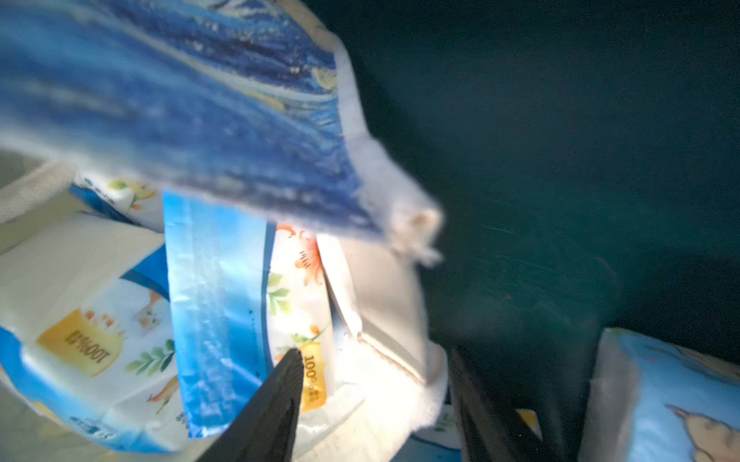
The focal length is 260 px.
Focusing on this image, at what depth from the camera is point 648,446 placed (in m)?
0.10

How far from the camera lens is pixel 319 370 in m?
0.13

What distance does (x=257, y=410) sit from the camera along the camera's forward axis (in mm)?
66

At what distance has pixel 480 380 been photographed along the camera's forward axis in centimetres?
7.8

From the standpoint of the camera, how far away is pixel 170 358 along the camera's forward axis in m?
0.14

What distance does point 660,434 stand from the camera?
0.10 metres

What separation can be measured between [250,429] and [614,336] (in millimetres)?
163

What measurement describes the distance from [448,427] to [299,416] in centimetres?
4.6

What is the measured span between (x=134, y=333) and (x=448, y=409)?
0.508 ft

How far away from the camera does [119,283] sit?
0.13 metres

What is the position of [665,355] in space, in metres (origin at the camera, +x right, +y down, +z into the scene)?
(0.124, 0.051, 0.107)

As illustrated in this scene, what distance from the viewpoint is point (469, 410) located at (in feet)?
0.22

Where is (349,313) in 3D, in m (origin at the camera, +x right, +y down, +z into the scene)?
(-0.009, 0.040, 0.125)

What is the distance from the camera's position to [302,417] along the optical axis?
7.5cm

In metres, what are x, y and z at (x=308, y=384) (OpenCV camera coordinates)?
(-0.018, 0.046, 0.080)
